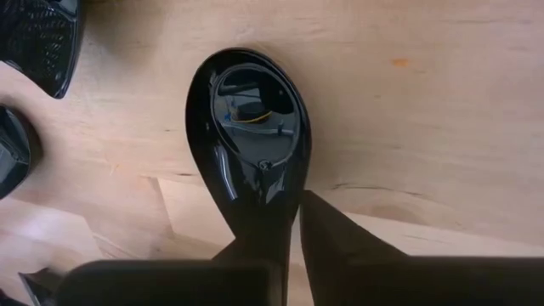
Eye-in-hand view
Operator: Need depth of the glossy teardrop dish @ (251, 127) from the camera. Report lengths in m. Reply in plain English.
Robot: 0.105 m or so.
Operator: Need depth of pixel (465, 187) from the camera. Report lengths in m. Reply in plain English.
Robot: 0.098 m or so.
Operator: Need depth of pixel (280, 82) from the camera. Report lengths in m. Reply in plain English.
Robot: 0.095 m or so.
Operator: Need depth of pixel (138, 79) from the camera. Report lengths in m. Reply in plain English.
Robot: 0.122 m or so.
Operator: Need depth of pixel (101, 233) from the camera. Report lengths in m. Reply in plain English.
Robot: 0.202 m or so.
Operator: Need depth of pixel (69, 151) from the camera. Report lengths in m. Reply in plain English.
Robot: 0.164 m or so.
